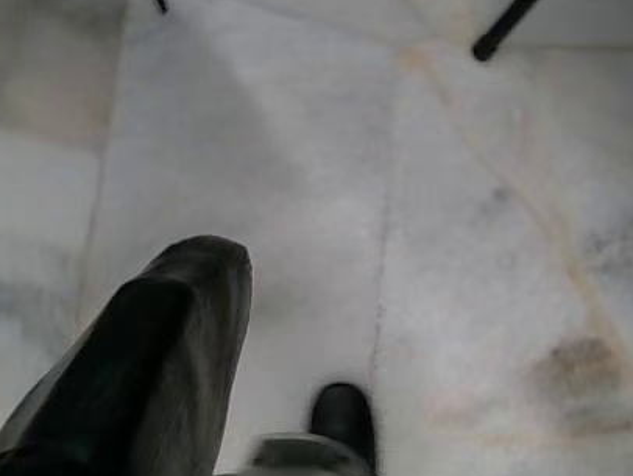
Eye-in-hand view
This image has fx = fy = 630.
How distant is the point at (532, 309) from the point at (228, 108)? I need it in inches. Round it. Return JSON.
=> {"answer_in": 16}
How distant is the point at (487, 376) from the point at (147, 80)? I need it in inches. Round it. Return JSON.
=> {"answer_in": 20}
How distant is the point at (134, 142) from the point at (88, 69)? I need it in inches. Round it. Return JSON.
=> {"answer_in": 4}
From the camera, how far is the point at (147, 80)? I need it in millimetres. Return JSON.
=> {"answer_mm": 742}
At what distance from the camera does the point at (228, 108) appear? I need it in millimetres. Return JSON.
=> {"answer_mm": 720}
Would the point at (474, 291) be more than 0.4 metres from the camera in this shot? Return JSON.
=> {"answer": true}
